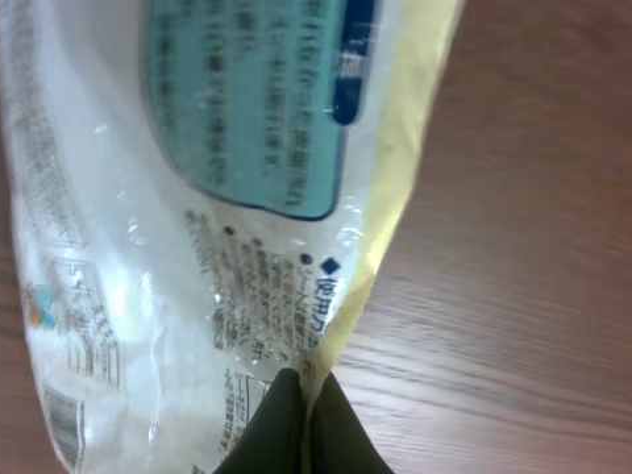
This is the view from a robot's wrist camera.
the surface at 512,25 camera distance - 14.8 cm
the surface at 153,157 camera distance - 13.9 cm
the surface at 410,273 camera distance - 17.6 cm
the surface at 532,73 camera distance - 15.6 cm
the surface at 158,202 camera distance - 14.4 cm
